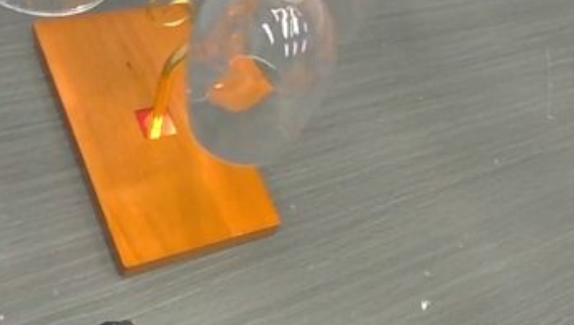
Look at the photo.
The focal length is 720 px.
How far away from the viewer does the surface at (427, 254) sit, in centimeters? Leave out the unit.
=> 58.5
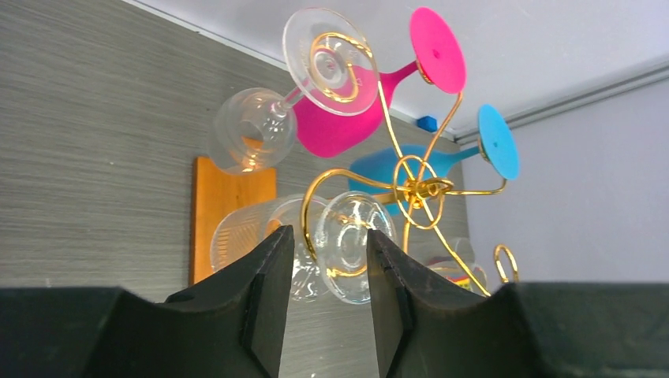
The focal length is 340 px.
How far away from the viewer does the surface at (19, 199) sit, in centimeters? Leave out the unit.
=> 34.8
